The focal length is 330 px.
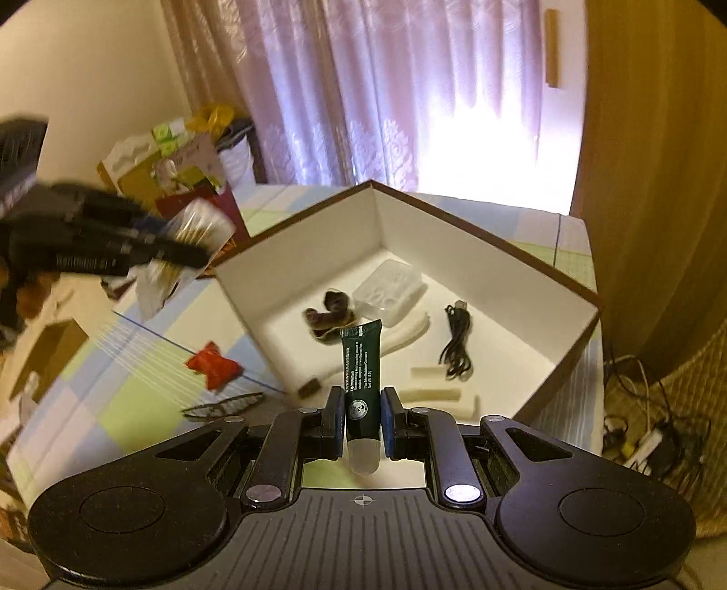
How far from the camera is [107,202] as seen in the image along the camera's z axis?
197 mm

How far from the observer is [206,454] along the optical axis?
0.223 ft

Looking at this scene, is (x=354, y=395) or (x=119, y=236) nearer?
(x=354, y=395)

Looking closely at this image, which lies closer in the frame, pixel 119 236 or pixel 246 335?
pixel 119 236

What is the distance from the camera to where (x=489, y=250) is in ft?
1.079

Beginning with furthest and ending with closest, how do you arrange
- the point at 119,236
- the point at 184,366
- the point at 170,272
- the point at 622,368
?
the point at 622,368 > the point at 184,366 > the point at 170,272 > the point at 119,236

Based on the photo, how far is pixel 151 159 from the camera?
1189mm

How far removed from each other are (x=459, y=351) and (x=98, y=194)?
375 millimetres

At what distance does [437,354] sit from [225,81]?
1.822 meters

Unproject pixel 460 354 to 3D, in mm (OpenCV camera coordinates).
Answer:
(103, 43, 347)

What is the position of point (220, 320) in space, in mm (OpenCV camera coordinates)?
(-210, 10, 468)

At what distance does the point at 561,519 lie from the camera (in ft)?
0.143

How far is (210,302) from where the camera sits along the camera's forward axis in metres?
0.498

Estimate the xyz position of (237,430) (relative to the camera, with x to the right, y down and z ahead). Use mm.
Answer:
(-33, 31, 82)

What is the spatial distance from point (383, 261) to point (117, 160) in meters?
1.475

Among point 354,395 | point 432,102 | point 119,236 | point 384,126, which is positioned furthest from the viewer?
point 384,126

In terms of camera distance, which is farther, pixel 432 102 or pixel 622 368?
pixel 432 102

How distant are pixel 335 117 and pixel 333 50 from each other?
32.6 cm

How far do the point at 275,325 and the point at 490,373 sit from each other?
275 millimetres

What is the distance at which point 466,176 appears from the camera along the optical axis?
138.0cm

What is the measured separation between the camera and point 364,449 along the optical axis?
12.4 cm

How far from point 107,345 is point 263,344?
32.3 cm

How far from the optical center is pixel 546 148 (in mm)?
1019
